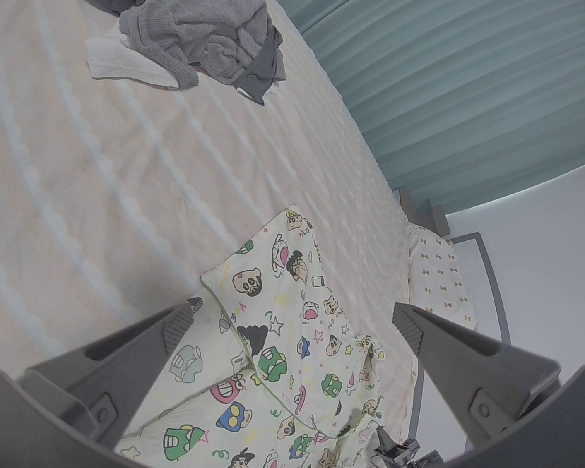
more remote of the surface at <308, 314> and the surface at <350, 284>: the surface at <350, 284>
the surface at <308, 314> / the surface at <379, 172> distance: 0.971 m
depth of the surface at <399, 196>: 1.529 m
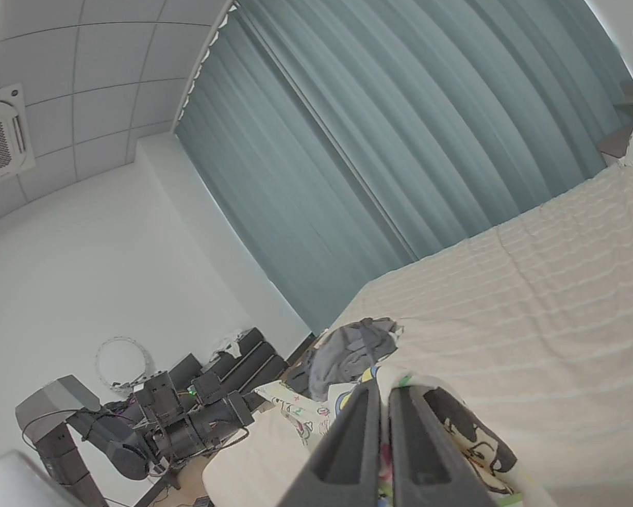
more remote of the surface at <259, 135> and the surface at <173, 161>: the surface at <173, 161>
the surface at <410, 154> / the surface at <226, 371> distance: 2.358 m
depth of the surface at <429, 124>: 1.314 m
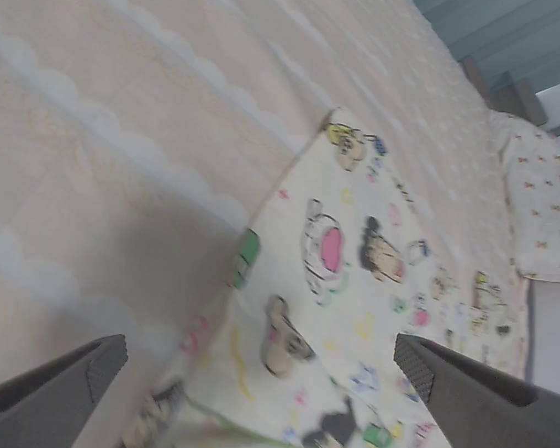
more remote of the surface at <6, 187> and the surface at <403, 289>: the surface at <403, 289>
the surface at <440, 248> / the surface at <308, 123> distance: 0.240 m
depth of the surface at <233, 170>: 0.166 m
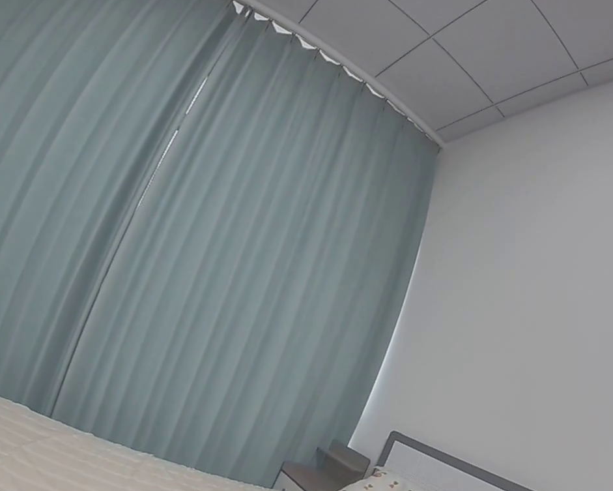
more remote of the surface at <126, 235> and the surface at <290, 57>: the surface at <290, 57>
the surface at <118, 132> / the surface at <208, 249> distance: 0.723 m
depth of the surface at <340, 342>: 1.921 m
